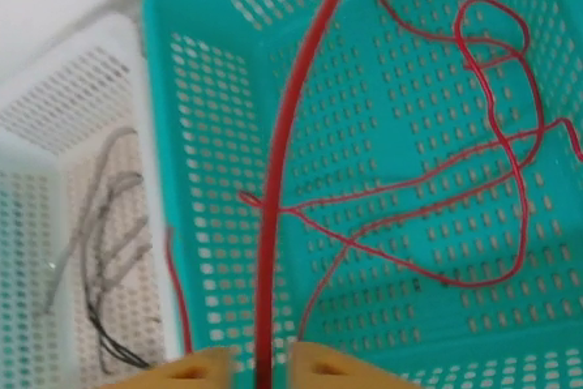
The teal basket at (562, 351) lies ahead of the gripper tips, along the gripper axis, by 14.0 cm.
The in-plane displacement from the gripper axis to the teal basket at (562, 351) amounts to 16.3 cm to the right and 13.5 cm down.
